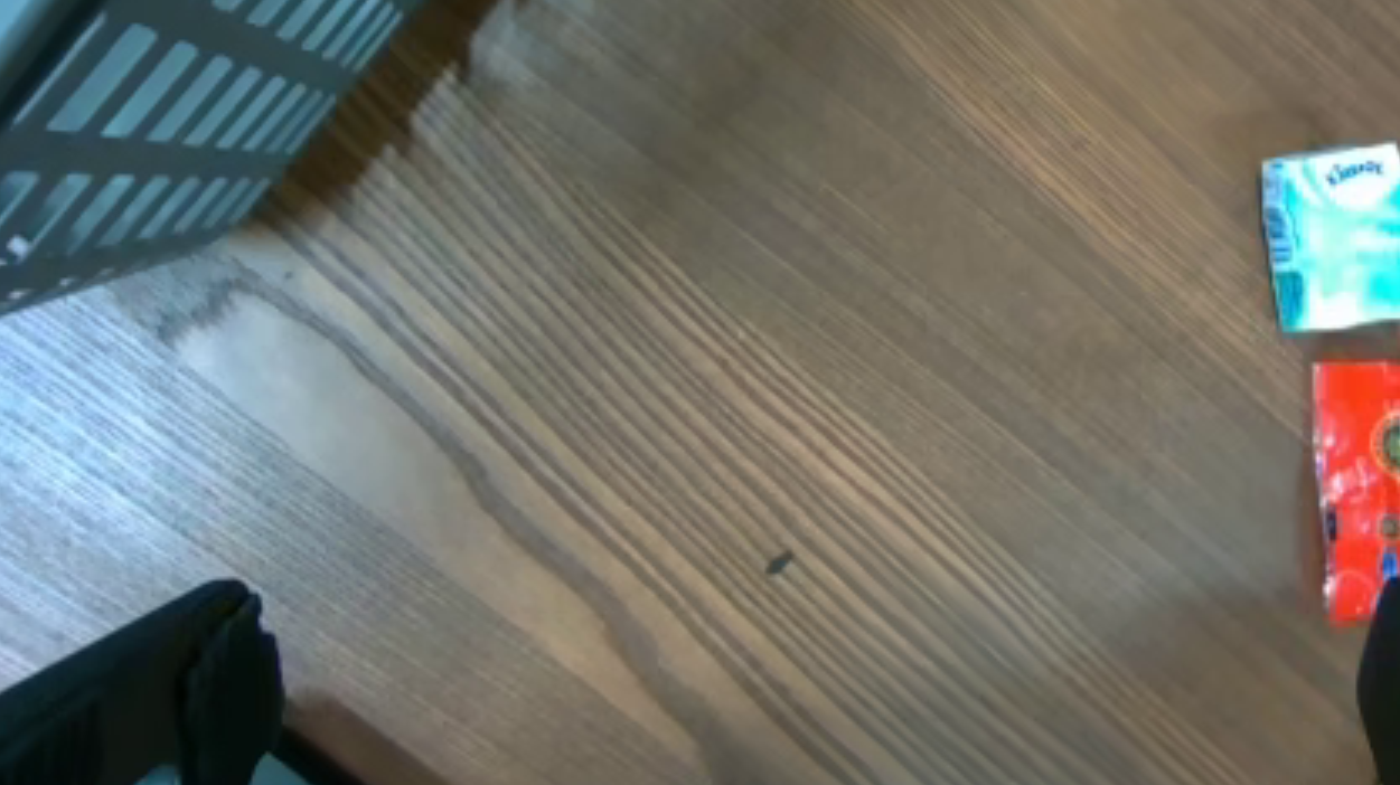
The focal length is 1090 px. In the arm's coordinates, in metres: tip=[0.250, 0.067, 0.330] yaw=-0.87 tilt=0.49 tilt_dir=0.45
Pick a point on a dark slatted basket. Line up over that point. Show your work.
Dark slatted basket: pixel (253, 21)
Going straight down, the gripper lands at: (708, 351)
Gap right in the picture ≈ -0.113 m
Gap up in the picture ≈ 0.090 m
Picture right, in the arm's axes = (cos(yaw), sin(yaw)) = (cos(-0.87), sin(-0.87)) = (0.645, -0.764)
Picture up, in the arm's axes = (-sin(yaw), cos(yaw)) = (0.764, 0.645)
Move = gap right * picture right + gap up * picture up = -0.113 * (0.645, -0.764) + 0.090 * (0.764, 0.645) = (-0.004, 0.144) m
Target = tip + move = (0.250, 0.067) + (-0.004, 0.144) = (0.246, 0.211) m
Distance to move = sqrt((-0.004)^2 + 0.144^2) = 0.144 m
Lined up before the move (within 0.02 m)? 0.144 >= 0.02, so no
